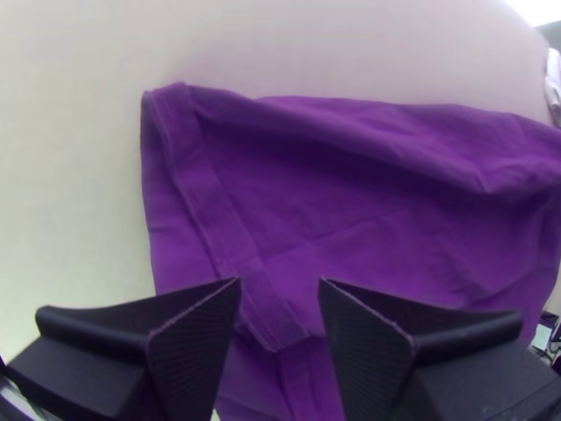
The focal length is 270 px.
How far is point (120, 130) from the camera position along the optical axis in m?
0.13

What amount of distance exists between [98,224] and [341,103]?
0.548 ft

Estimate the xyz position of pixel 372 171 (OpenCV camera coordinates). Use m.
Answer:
(0.057, -0.024, 0.160)

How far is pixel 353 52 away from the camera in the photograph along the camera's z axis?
166 millimetres

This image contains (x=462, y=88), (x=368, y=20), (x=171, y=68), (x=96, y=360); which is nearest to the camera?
(x=96, y=360)

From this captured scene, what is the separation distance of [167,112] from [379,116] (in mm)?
128

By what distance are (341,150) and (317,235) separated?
2.06 inches

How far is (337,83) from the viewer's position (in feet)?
0.54

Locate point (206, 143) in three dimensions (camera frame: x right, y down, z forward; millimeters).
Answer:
(-40, -37, 139)

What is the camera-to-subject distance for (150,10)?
0.13 metres

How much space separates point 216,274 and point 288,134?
0.08 meters

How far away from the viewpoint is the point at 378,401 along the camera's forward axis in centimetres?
5.2

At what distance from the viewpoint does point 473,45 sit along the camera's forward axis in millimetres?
204

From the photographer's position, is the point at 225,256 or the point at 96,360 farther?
the point at 225,256

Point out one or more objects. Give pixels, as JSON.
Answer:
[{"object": "stitched band", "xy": [212, 211]}]

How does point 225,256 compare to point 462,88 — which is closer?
point 225,256

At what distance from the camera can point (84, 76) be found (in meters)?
0.12

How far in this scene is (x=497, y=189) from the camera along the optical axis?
6.61 inches
